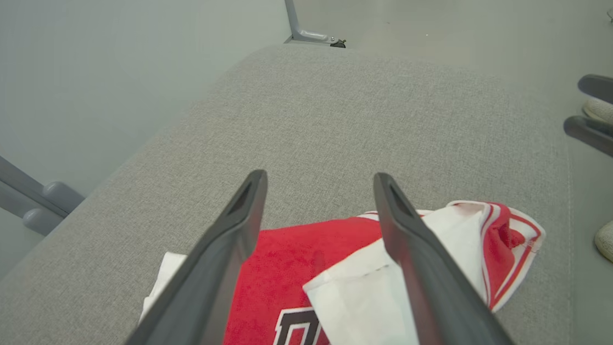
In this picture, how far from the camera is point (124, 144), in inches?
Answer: It's roughly 24.4 inches from the lens.
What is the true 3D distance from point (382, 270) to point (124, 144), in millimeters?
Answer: Estimated: 674 millimeters.
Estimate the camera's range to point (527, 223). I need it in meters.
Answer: I'd estimate 0.194 meters.
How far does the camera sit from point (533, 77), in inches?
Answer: Roughly 30.3 inches.
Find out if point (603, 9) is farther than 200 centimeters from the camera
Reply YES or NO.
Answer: NO
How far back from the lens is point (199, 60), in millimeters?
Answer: Roughly 737 millimeters from the viewpoint.
